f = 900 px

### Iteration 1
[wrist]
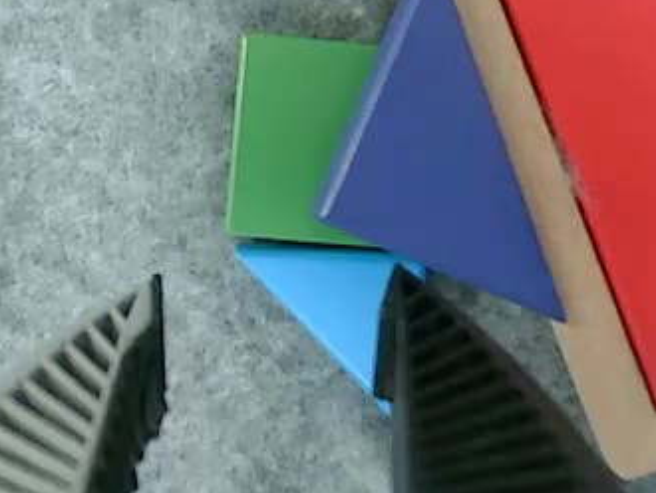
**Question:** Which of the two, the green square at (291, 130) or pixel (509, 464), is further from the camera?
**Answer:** green square at (291, 130)

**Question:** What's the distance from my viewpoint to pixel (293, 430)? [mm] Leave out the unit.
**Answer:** 169

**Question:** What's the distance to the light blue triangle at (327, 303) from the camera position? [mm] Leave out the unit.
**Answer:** 158

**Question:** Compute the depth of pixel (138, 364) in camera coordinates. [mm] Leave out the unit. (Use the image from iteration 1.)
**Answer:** 113

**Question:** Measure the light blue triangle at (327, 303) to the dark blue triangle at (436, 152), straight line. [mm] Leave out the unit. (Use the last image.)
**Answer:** 32


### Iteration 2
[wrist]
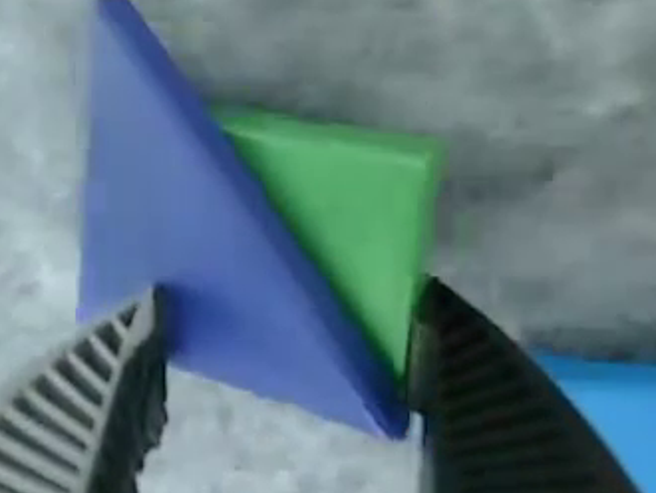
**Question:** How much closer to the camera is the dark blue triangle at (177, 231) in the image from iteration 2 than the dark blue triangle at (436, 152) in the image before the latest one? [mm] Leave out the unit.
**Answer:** 21

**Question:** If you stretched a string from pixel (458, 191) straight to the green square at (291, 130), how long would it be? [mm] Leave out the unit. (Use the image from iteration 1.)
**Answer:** 29

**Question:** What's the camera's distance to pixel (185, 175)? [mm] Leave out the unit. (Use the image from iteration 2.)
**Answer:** 122

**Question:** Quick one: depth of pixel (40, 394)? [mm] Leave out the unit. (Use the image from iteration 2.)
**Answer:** 102

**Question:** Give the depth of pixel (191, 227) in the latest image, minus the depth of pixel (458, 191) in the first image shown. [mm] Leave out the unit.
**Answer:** -24

